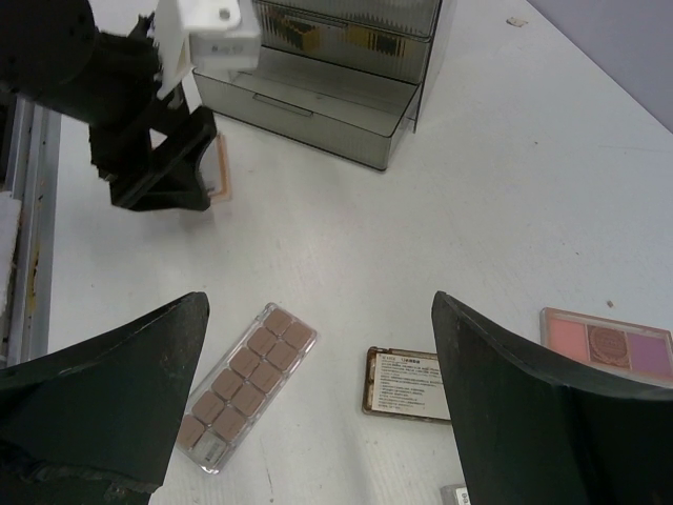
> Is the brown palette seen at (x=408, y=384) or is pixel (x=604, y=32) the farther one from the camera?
pixel (x=604, y=32)
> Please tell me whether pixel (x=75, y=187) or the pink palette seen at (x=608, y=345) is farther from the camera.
pixel (x=75, y=187)
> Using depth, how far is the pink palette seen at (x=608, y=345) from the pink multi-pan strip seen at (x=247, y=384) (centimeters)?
~29.8 centimeters
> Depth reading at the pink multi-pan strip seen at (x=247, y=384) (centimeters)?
~31.9 centimeters
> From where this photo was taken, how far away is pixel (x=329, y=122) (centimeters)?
~42.7 centimeters
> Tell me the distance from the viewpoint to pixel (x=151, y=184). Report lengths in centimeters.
~28.8 centimeters
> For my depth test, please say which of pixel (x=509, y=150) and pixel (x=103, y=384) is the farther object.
pixel (x=509, y=150)
